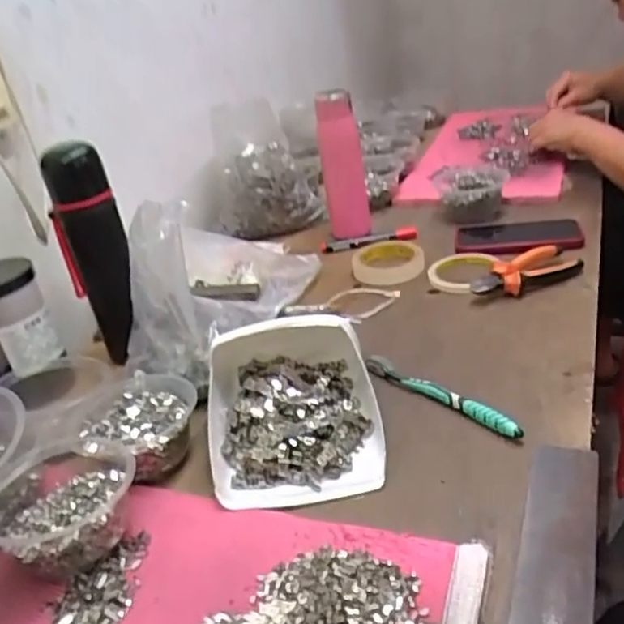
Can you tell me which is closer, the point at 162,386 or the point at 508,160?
the point at 162,386

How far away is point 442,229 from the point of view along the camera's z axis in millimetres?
1006

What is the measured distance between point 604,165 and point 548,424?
2.098 ft

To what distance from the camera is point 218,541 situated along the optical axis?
19.31 inches

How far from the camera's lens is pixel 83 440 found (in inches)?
21.74

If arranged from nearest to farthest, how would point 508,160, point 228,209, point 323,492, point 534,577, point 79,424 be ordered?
1. point 534,577
2. point 323,492
3. point 79,424
4. point 228,209
5. point 508,160

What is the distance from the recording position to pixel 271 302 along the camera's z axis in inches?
32.07

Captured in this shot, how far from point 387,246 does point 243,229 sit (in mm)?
254

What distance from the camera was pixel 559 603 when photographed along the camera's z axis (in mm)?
410

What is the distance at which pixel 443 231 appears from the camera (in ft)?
3.288

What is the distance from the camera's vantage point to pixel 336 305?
0.794m

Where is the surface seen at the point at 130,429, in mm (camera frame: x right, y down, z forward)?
(-162, 104, 570)

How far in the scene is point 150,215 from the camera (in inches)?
25.02

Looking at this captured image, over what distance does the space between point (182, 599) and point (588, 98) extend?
1.275 metres

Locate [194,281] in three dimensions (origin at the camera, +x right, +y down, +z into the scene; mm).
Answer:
(-165, -43, 903)

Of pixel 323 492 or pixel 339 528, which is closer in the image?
pixel 339 528

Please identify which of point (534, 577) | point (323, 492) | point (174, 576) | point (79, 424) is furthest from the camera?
point (79, 424)

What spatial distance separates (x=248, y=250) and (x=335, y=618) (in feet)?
1.993

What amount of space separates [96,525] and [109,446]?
78mm

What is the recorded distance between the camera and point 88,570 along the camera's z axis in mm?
477

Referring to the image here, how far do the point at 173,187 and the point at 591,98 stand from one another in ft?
2.949

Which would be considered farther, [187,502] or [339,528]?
[187,502]

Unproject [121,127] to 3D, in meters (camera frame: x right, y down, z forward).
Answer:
(-0.278, -0.268, 0.930)
